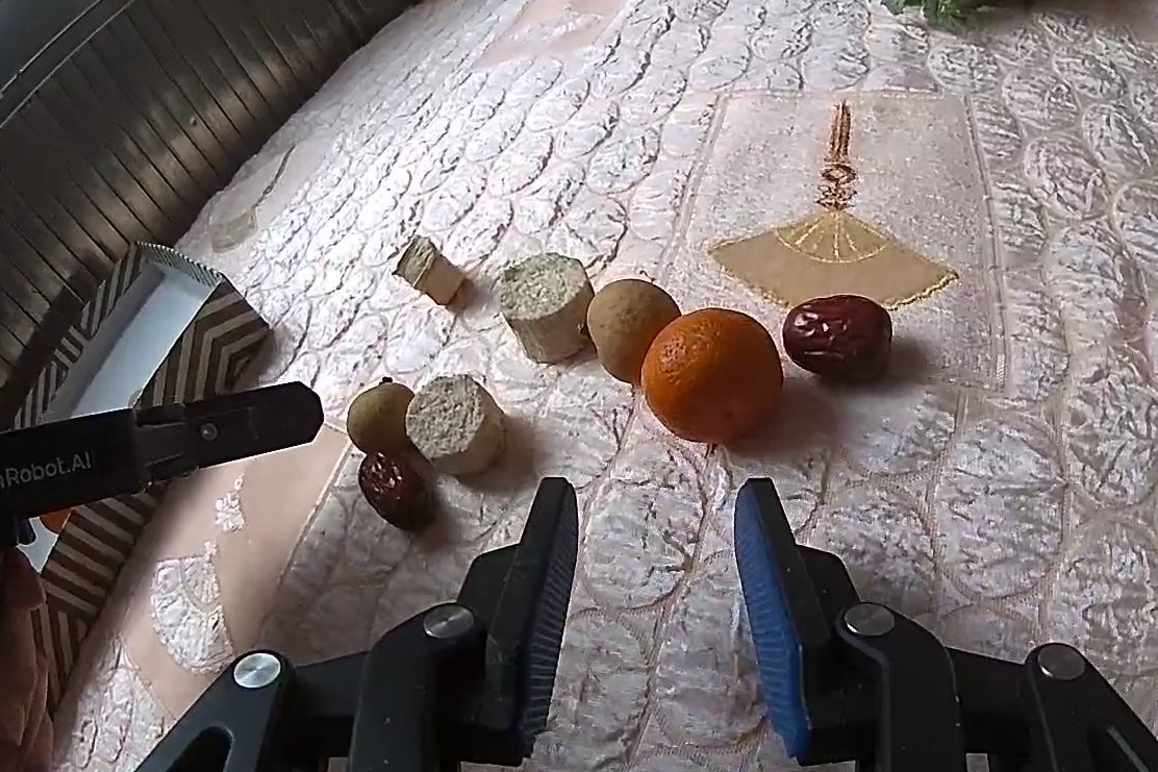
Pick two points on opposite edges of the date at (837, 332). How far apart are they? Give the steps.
Actual span ≈ 2.2 cm
Edges: (837, 295), (837, 382)
Apparent span = 382 - 295 = 87 px
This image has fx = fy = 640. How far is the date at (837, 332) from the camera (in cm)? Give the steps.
Depth = focal length × actual span / apparent span = 640 × 2.2 / 87 = 16.2 cm
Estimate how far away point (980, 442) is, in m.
0.135
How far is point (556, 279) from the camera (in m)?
0.196
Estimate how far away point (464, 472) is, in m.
0.175
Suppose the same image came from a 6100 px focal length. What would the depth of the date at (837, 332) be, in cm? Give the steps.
Depth = focal length × actual span / apparent span = 6100 × 2.2 / 87 = 154.3 cm
